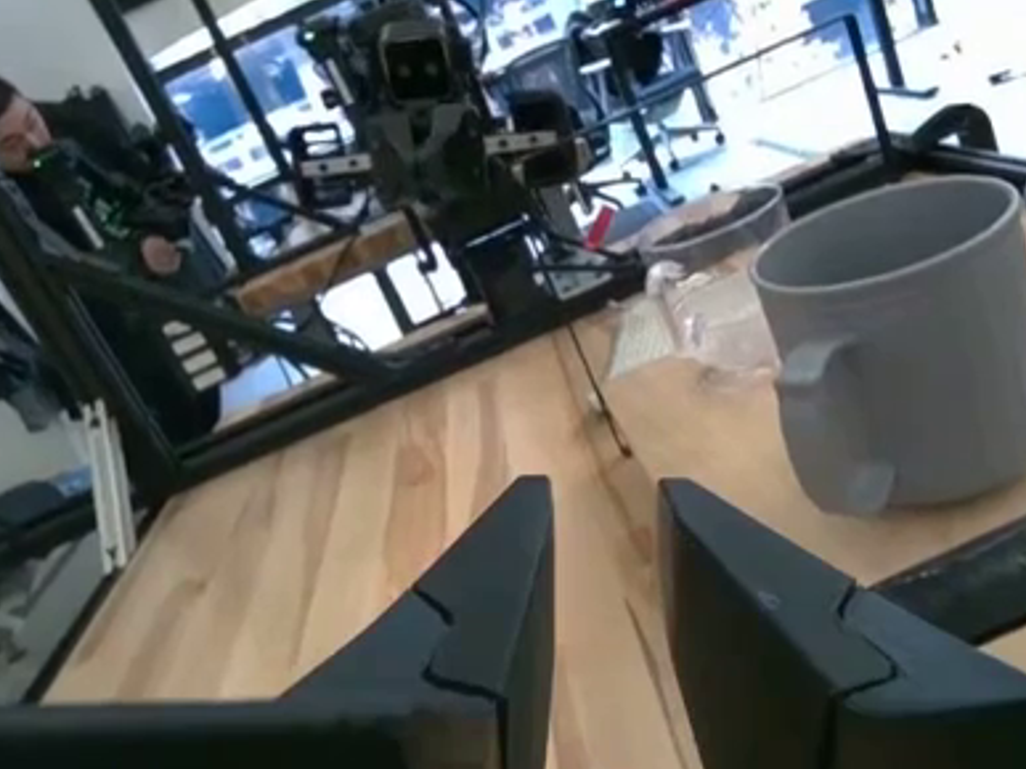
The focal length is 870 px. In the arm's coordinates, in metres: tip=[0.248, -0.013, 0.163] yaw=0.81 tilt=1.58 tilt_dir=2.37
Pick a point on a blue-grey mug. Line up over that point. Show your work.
Blue-grey mug: pixel (905, 346)
Going straight down, the gripper lands: below the image
Error right in the image: about 0.085 m
Error up in the image: about 0.162 m
Image right, in the arm's axes = (cos(yaw), sin(yaw)) = (cos(0.81), sin(0.81)) = (0.689, 0.724)
Image up, in the arm's axes = (-sin(yaw), cos(yaw)) = (-0.724, 0.689)
Move = error right * image right + error up * image up = 0.085 * (0.689, 0.724) + 0.162 * (-0.724, 0.689) = (-0.059, 0.173) m
Target = tip + move = (0.248, -0.013) + (-0.059, 0.173) = (0.189, 0.160) m
Distance to move = sqrt((-0.059)^2 + 0.173^2) = 0.183 m
Lined up already (within 0.02 m)? 0.183 >= 0.02, so no
